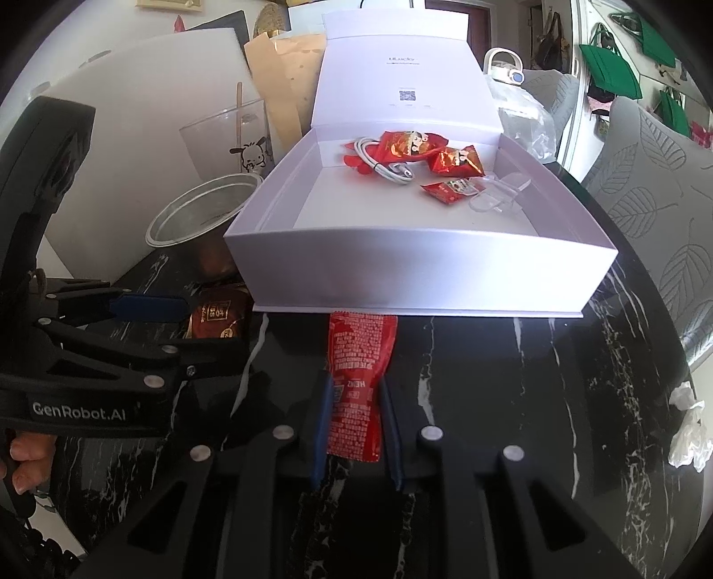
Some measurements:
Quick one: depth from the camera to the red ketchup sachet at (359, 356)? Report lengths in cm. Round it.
13
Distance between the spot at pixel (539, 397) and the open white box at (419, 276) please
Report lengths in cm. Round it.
9
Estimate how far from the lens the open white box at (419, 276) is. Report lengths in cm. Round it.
13
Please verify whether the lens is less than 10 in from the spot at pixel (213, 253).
yes
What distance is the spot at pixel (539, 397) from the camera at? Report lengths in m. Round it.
0.11
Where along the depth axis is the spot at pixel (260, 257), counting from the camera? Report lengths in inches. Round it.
5
